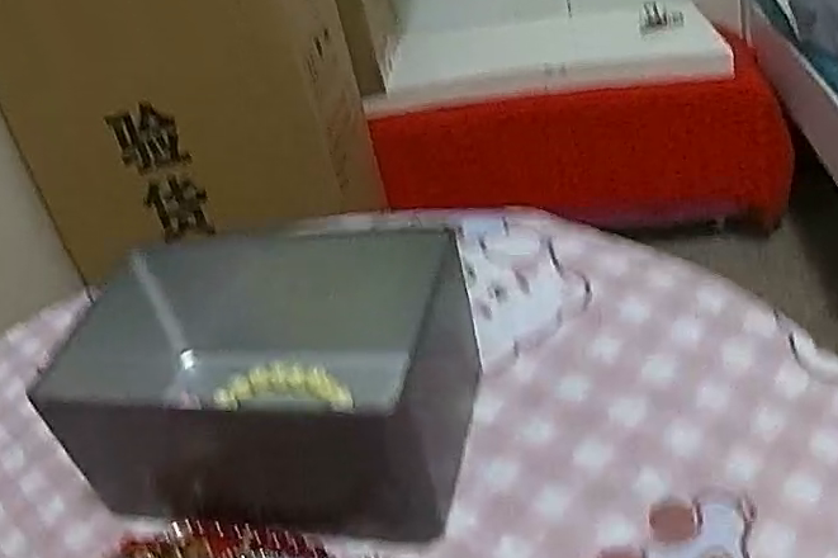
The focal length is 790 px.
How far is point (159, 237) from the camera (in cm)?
112.7
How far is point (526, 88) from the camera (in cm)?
129.5
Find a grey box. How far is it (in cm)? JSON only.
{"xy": [370, 308], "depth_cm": 31.5}
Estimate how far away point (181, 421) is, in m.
0.244
